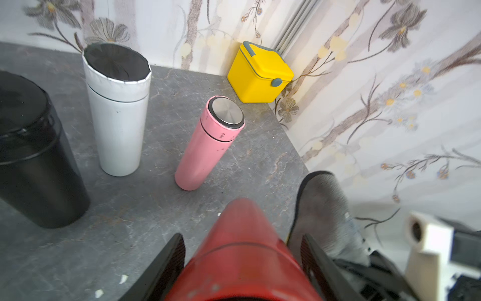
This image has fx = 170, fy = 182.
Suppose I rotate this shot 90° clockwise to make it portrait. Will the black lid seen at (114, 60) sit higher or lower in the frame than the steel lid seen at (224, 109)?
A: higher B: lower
A: higher
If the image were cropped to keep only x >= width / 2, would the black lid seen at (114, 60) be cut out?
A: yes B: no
A: yes
